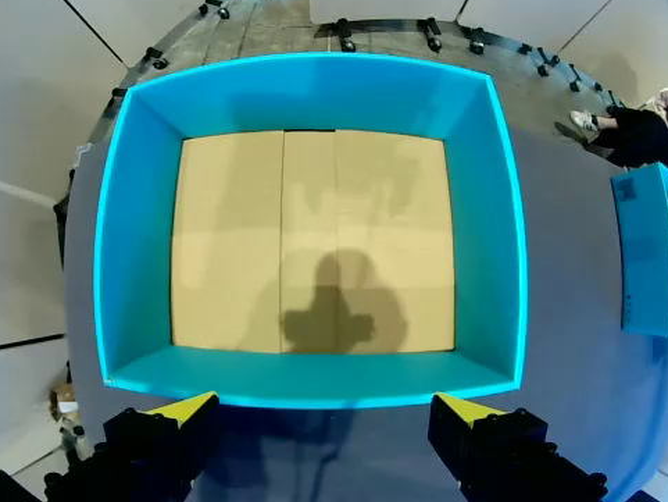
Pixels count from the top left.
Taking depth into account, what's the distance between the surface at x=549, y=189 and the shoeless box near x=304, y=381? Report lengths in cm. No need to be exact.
It's about 45 centimeters.
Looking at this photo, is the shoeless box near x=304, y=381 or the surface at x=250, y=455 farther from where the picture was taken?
The surface at x=250, y=455, I'd say.
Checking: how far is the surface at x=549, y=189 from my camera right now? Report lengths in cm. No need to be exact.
It's about 37 centimeters away.
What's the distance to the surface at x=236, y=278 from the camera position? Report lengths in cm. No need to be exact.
The surface at x=236, y=278 sits about 33 centimeters away.
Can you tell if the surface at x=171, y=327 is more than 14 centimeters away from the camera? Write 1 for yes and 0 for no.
1
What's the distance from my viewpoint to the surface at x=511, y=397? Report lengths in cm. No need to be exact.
It's about 33 centimeters away.
